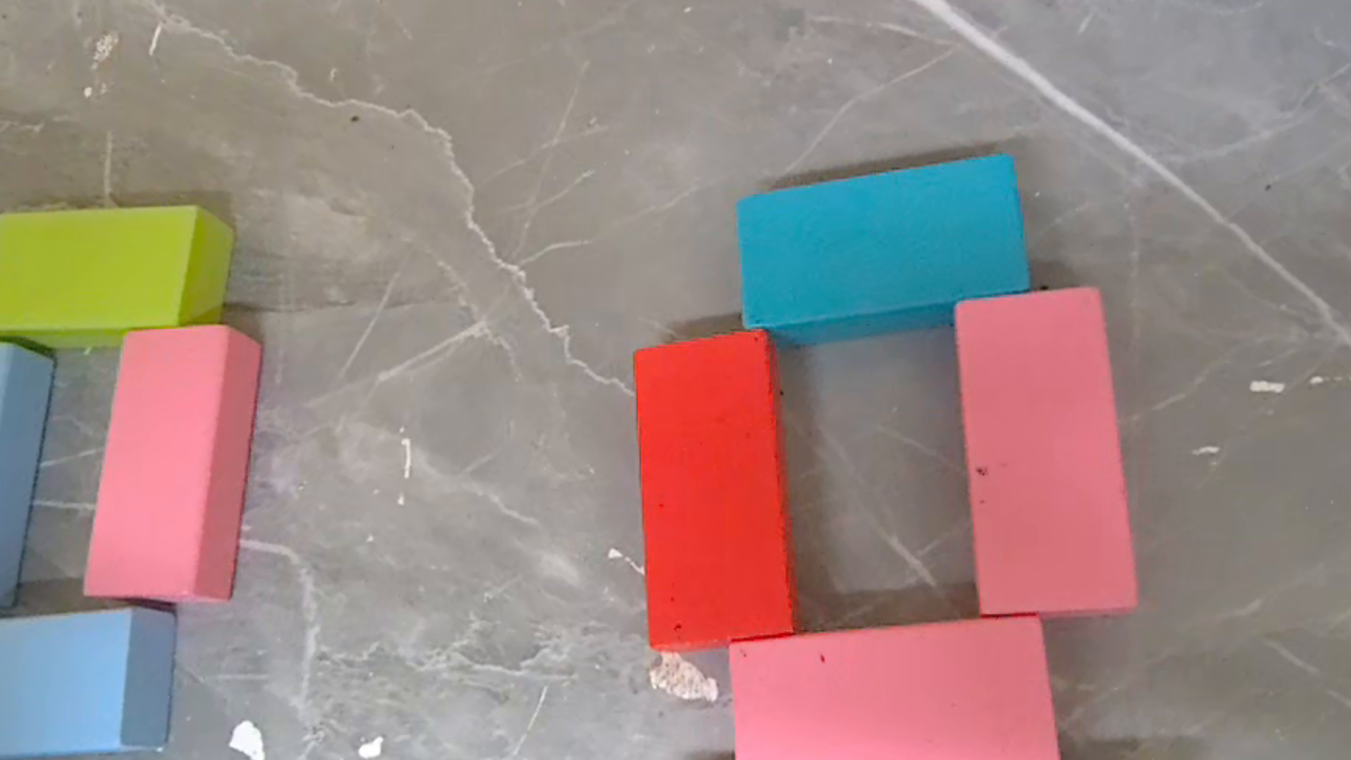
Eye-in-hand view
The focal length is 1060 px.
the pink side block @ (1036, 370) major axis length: 5.9 centimeters.
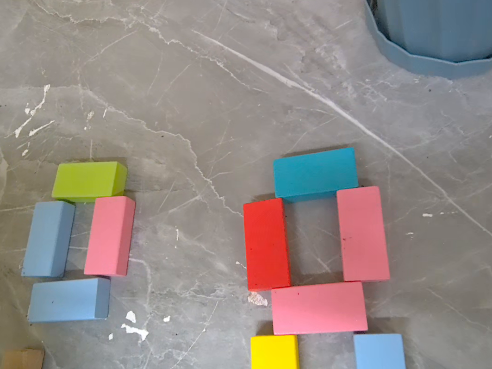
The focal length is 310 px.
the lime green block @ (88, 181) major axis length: 6.4 centimeters.
